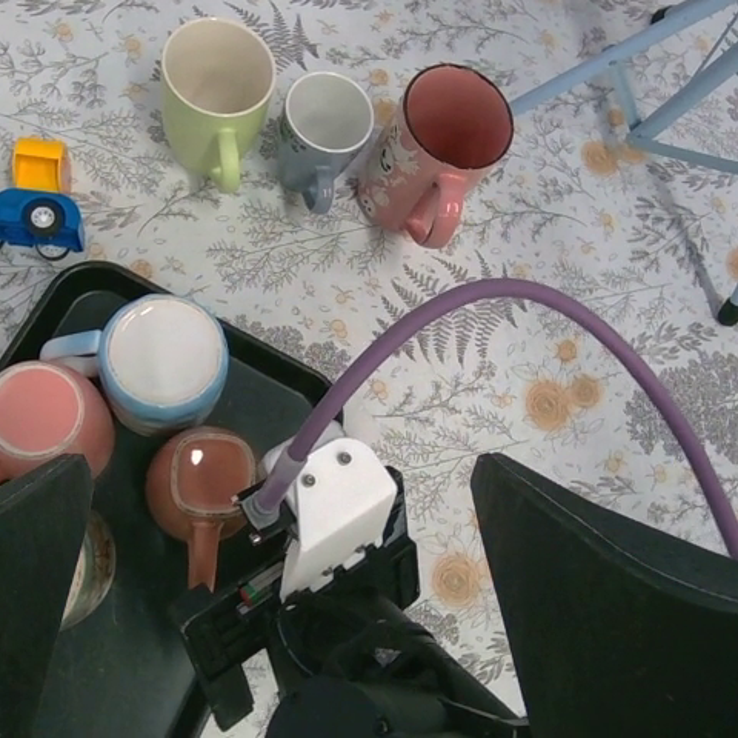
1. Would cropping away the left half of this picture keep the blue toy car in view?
No
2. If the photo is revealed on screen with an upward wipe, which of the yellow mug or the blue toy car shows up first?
The blue toy car
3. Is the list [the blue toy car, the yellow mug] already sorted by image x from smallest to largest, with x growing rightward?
Yes
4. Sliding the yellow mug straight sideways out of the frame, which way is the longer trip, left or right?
Right
